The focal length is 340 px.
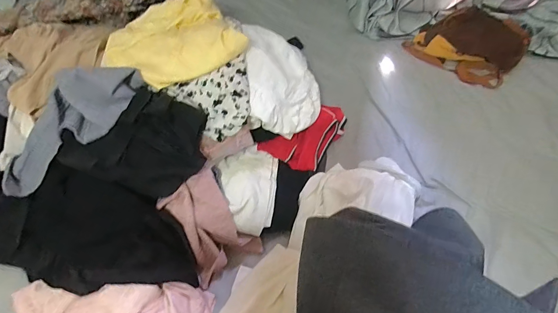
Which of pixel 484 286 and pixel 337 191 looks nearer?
pixel 484 286

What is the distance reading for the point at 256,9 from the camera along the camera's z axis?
1154 millimetres

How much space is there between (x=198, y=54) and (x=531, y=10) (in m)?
1.046

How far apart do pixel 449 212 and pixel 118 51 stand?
2.523 ft

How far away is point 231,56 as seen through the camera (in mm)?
749

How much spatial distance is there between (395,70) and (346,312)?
848 millimetres

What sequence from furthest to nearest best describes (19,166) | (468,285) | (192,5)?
(192,5) > (19,166) > (468,285)

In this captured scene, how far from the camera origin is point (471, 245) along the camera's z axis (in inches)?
20.37

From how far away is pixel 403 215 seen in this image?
0.816 metres

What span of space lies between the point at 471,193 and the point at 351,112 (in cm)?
38.0

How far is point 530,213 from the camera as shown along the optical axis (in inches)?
33.72

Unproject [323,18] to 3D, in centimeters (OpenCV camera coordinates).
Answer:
(15.2, -46.9, 114.8)

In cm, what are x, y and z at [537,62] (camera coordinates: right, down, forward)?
(78.2, -28.5, 102.6)

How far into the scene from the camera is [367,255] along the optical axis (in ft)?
1.334

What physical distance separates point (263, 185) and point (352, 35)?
62.9cm

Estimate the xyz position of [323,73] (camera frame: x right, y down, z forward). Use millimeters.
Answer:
(140, -258, 1056)

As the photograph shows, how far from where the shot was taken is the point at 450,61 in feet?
3.490

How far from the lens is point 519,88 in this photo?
100.3cm

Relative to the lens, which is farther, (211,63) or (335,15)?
(335,15)

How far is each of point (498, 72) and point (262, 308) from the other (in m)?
0.954

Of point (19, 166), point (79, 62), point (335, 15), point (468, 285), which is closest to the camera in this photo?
point (468, 285)

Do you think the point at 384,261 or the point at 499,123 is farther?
the point at 499,123

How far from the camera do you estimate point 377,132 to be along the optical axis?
0.960 meters
